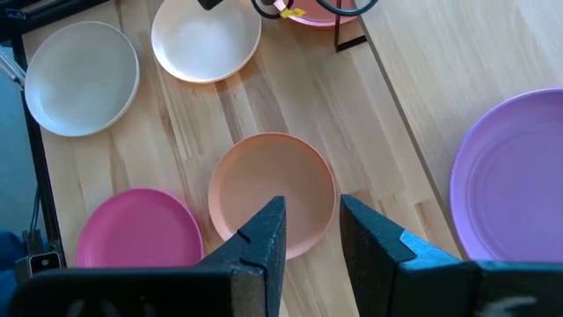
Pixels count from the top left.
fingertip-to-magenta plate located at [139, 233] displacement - left by 240 mm / down by 208 mm / forward by 276 mm
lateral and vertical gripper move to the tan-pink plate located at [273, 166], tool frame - left by 31 mm / down by 109 mm
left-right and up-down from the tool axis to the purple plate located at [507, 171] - right by 194 mm / down by 47 mm
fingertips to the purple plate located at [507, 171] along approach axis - 146 mm
